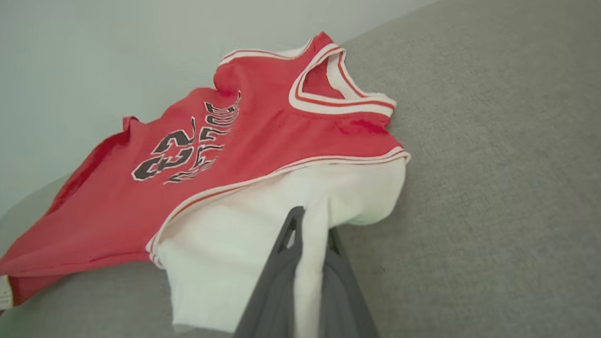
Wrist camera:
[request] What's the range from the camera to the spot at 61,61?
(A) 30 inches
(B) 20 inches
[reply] (B) 20 inches
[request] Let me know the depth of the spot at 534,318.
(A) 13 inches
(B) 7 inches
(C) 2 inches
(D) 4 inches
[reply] (D) 4 inches
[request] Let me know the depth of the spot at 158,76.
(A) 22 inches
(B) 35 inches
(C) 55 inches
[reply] (A) 22 inches
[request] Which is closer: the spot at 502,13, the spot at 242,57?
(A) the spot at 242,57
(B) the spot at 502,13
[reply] (B) the spot at 502,13
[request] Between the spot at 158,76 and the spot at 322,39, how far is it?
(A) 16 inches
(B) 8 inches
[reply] (A) 16 inches
